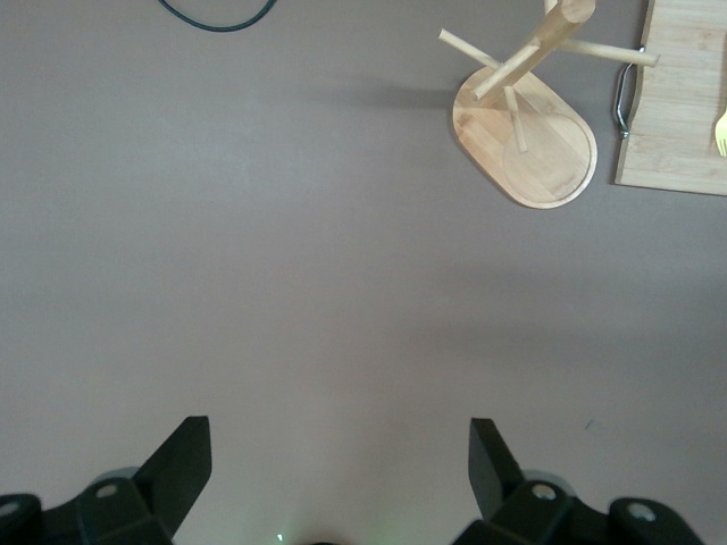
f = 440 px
For this image, determine the depth of pixel [199, 250]. Report lengths in cm.
Answer:
The camera is 64.0 cm from pixel [199, 250].
For this image, determine the depth of pixel [698, 176]. Report lengths in cm.
Answer:
The camera is 59.0 cm from pixel [698, 176].
For this image, determine the depth of pixel [418, 98]. Report lengths in cm.
Answer:
The camera is 60.0 cm from pixel [418, 98].
For this image, determine the depth of pixel [333, 21]. Report lengths in cm.
Answer:
The camera is 58.8 cm from pixel [333, 21].
